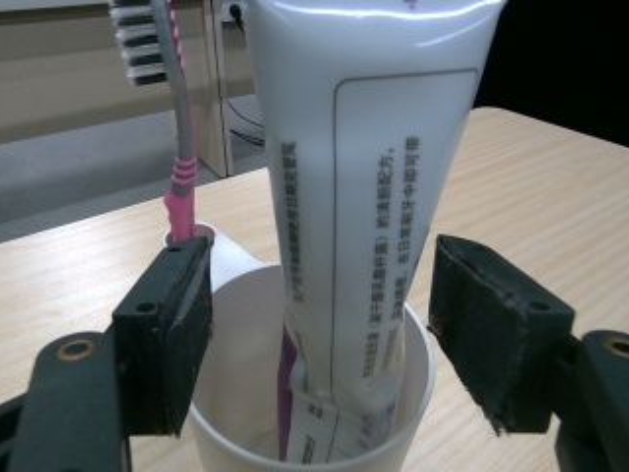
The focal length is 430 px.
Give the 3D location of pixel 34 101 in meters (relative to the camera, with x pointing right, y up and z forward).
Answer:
(-0.830, 0.400, 1.208)

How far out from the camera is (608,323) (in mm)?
270

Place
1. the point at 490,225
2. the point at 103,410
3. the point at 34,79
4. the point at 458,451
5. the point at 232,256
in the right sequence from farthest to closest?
the point at 34,79, the point at 490,225, the point at 458,451, the point at 232,256, the point at 103,410

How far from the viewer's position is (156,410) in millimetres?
70

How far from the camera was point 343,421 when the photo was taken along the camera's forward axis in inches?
4.59

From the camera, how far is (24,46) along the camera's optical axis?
3.671 ft

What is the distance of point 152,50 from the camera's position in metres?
0.13

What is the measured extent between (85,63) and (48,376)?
1444mm

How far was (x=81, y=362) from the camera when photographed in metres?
0.06

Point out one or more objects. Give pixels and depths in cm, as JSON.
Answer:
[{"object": "toothbrush", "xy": [185, 148], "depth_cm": 15.1}, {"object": "white toothpaste tube", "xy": [354, 197], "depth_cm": 7.8}]

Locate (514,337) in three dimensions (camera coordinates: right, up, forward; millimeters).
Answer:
(33, -17, 73)

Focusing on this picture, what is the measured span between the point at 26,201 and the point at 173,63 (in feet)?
5.84

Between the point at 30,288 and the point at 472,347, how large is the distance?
1.002 feet

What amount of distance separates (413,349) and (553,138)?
46.0 centimetres

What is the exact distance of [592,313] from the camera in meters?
0.28

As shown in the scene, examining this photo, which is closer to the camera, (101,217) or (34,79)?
(101,217)

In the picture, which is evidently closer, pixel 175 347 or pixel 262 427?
pixel 175 347

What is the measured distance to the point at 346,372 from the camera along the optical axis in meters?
0.11
